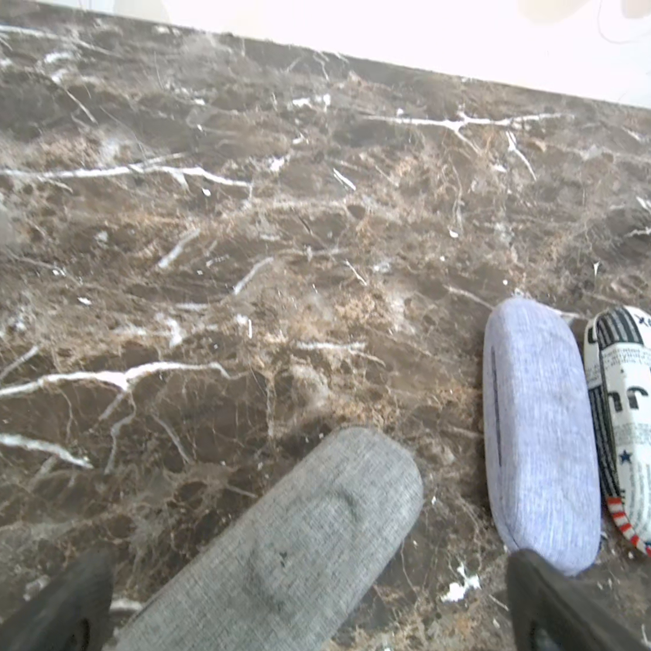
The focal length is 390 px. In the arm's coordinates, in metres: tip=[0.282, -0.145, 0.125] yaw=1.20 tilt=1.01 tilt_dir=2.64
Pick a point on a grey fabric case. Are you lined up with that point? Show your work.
Grey fabric case: at (279, 565)
Where the gripper would land if lowered straight down: (266, 583)
Offset right in the picture: about 0.006 m
Offset up in the picture: about 0.007 m
Picture right, in the arm's axes = (cos(yaw), sin(yaw)) = (cos(1.20), sin(1.20)) = (0.362, 0.932)
Picture up, in the arm's axes = (-sin(yaw), cos(yaw)) = (-0.932, 0.362)
Move = offset right * picture right + offset up * picture up = 0.006 * (0.362, 0.932) + 0.007 * (-0.932, 0.362) = (-0.004, 0.008) m
Goal = tip + move = (0.282, -0.145) + (-0.004, 0.008) = (0.278, -0.137) m
Length of the move = sqrt((-0.004)^2 + 0.008^2) = 0.009 m
Lined up (within 0.02 m)? 0.009 < 0.02, so yes
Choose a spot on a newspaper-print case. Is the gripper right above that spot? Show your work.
Newspaper-print case: at (641, 426)
Where the gripper would land if lowered straight down: (266, 583)
Offset right in the picture: about 0.222 m
Offset up in the picture: about 0.077 m
Picture right, in the arm's axes = (cos(yaw), sin(yaw)) = (cos(1.20), sin(1.20)) = (0.362, 0.932)
Picture up, in the arm's axes = (-sin(yaw), cos(yaw)) = (-0.932, 0.362)
Move = offset right * picture right + offset up * picture up = 0.222 * (0.362, 0.932) + 0.077 * (-0.932, 0.362) = (0.009, 0.235) m
Goal = tip + move = (0.282, -0.145) + (0.009, 0.235) = (0.291, 0.090) m
Length of the move = sqrt(0.009^2 + 0.235^2) = 0.235 m
Lined up (within 0.02 m)? 0.235 >= 0.02, so no
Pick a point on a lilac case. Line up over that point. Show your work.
Lilac case: at (537, 426)
Where the gripper would land if lowered straight down: (266, 583)
Offset right in the picture: about 0.148 m
Offset up in the picture: about 0.072 m
Picture right, in the arm's axes = (cos(yaw), sin(yaw)) = (cos(1.20), sin(1.20)) = (0.362, 0.932)
Picture up, in the arm's axes = (-sin(yaw), cos(yaw)) = (-0.932, 0.362)
Move = offset right * picture right + offset up * picture up = 0.148 * (0.362, 0.932) + 0.072 * (-0.932, 0.362) = (-0.014, 0.164) m
Goal = tip + move = (0.282, -0.145) + (-0.014, 0.164) = (0.268, 0.019) m
Length of the move = sqrt((-0.014)^2 + 0.164^2) = 0.165 m
Lined up to begin with (within 0.02 m)? 0.165 >= 0.02, so no
